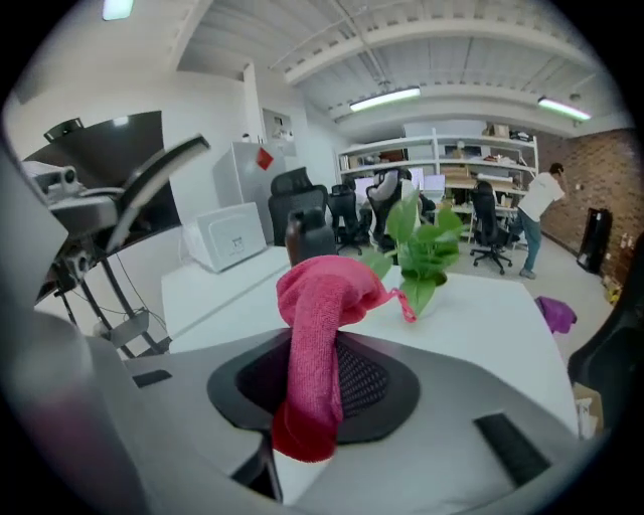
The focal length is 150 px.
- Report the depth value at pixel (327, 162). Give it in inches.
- 104.3 inches
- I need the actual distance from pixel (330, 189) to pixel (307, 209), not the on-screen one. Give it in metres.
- 2.770 metres
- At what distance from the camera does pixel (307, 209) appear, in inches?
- 13.8 inches
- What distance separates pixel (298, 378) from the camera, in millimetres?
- 81 millimetres
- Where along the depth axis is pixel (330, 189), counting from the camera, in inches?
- 111.5 inches
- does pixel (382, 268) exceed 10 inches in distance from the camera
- no
